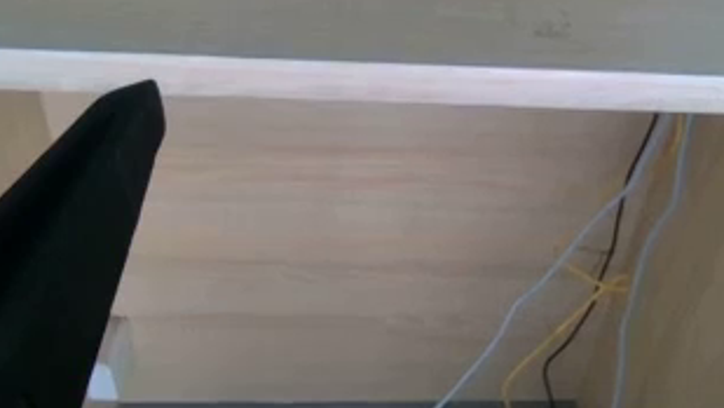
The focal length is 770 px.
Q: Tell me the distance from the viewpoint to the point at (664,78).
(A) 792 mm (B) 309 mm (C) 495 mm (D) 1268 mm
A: (B)
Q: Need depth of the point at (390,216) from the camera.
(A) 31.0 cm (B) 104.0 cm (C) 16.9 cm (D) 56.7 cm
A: (B)
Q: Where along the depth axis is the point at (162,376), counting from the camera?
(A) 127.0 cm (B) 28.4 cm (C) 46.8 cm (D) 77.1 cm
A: (A)
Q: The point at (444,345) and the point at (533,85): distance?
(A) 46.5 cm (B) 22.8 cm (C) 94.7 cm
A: (C)
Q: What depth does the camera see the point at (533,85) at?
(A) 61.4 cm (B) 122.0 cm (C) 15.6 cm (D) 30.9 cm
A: (D)
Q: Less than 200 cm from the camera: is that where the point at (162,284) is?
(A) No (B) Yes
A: (B)
